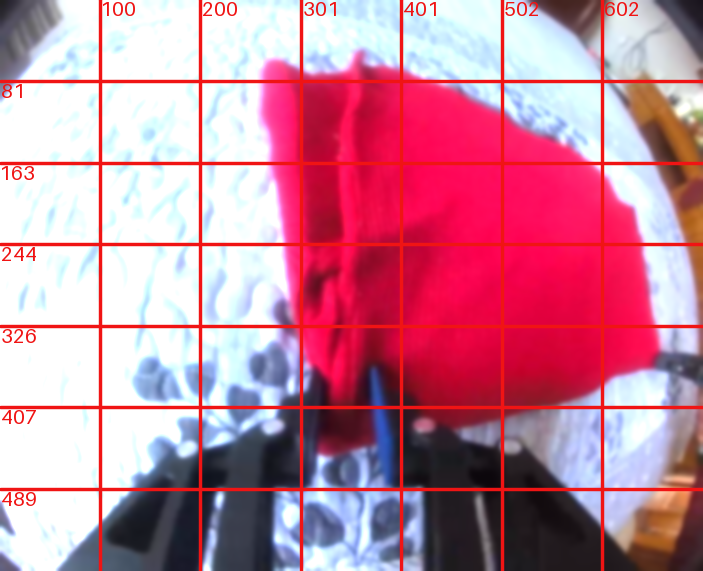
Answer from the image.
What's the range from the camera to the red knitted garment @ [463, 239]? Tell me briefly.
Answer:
Depth: 15.1 cm.
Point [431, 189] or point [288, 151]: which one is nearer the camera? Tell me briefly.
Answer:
Point [288, 151] is nearer.
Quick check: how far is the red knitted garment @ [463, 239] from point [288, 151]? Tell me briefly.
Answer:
Straight line: 10.5 cm.
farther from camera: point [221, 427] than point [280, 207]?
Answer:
no
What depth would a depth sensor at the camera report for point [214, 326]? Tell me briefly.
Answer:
Point [214, 326] sits about 12.0 cm away.
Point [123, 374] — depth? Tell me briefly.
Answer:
About 9.8 cm.
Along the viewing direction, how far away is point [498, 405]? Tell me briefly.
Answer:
Close to 13.6 cm.
